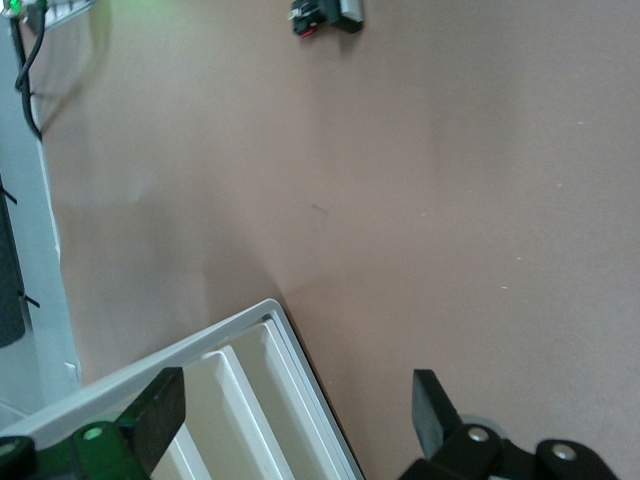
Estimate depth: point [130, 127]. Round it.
19in
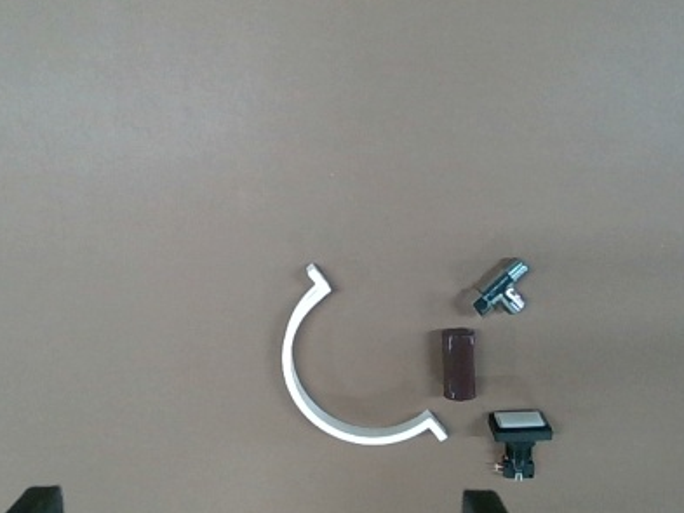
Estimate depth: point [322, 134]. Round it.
24in
